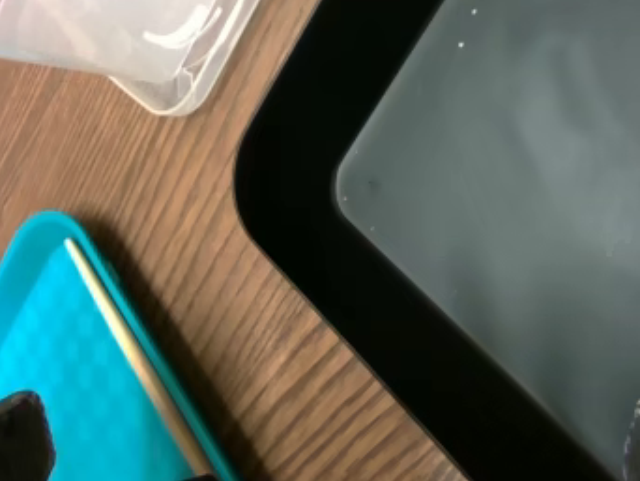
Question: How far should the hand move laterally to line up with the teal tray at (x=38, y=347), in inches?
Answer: Left: 6.3 in.

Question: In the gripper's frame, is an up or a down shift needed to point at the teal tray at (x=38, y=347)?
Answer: Down.

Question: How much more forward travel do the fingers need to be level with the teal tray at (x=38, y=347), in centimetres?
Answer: 19.0 cm.

